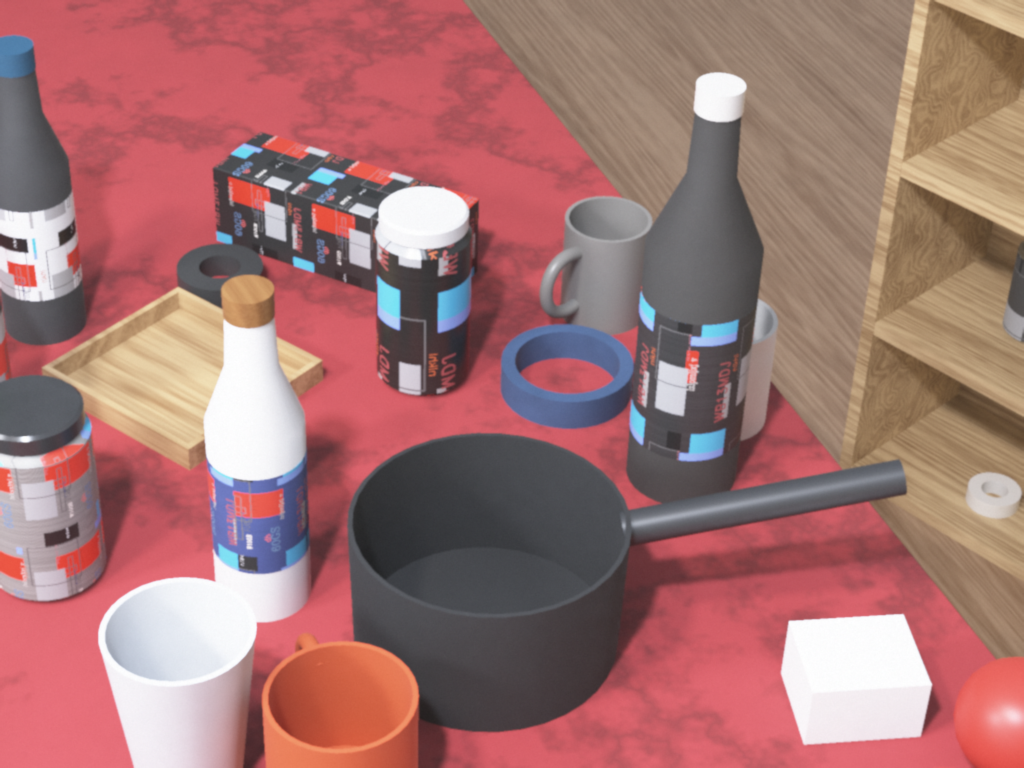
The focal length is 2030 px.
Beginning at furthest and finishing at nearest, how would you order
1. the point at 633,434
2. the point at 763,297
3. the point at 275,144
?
the point at 763,297 → the point at 275,144 → the point at 633,434

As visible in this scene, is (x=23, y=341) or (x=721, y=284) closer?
(x=721, y=284)

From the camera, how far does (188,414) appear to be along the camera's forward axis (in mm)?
1439

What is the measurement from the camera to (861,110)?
3.24 m

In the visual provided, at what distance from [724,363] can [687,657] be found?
0.19m

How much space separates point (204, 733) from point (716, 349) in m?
0.42

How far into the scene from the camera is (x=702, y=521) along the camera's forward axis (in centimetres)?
122.0

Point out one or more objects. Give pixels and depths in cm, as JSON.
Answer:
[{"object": "bottle", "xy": [35, 211], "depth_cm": 143.8}]

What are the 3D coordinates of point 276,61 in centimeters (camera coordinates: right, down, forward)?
(-21.7, -29.7, 187.5)

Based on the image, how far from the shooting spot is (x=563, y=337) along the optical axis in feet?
4.93

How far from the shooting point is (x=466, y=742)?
3.932ft

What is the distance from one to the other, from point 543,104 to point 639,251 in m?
0.36

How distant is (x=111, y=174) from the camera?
1.70 metres

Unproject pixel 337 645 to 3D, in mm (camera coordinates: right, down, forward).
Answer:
(-98, 147, 1140)

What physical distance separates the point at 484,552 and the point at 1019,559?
1192mm

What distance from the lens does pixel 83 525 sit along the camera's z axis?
1.26 metres

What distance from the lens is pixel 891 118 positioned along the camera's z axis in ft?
10.57
